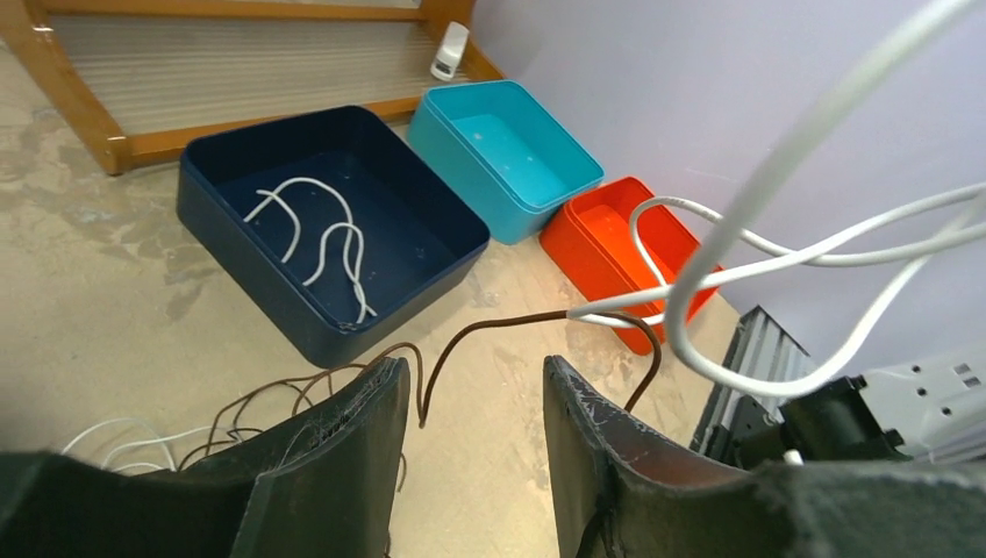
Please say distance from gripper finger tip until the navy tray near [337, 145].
around 41 cm
